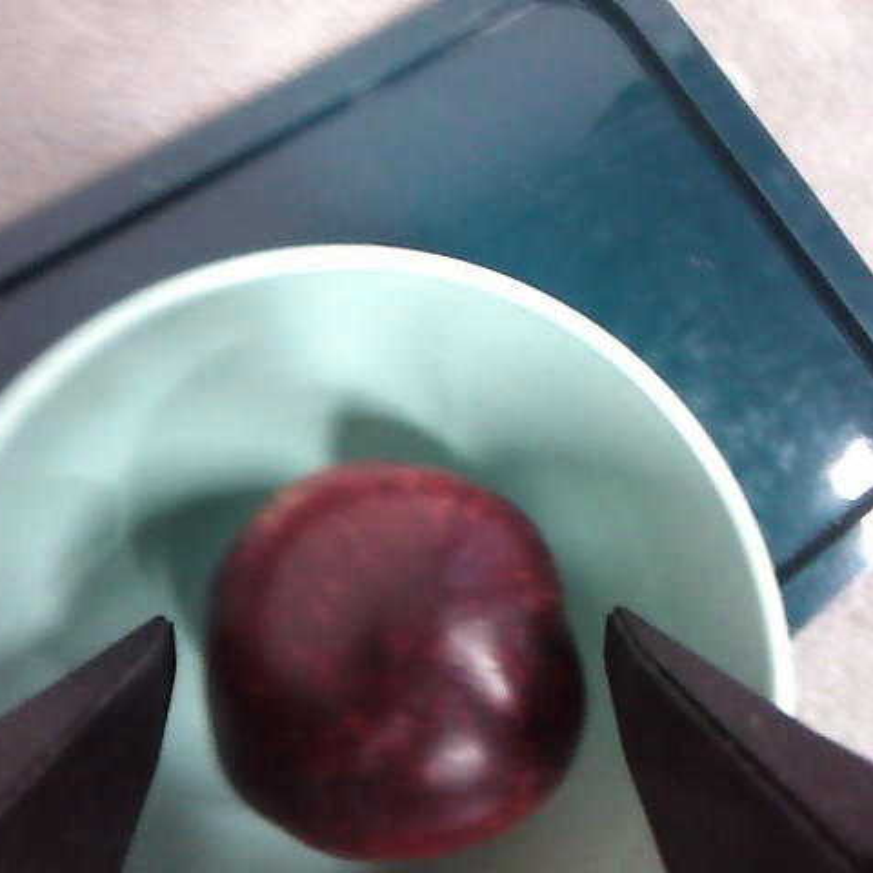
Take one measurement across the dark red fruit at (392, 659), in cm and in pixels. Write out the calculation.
Real span: about 4.9 cm
Edge pixels: (210, 696), (565, 625)
Span in pixels = sqrt((565 - 210)^2 + (696 - 625)^2) = 362 px
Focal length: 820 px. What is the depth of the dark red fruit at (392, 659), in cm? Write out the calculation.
Depth = focal length * real span / span in pixels = 820 * 4.9 / 362 = 11.1 cm
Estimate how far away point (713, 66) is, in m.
0.203
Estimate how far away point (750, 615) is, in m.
0.125
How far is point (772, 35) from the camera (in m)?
0.214
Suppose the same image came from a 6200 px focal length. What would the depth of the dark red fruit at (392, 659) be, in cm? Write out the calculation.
Depth = focal length * real span / span in pixels = 6200 * 4.9 / 362 = 83.9 cm
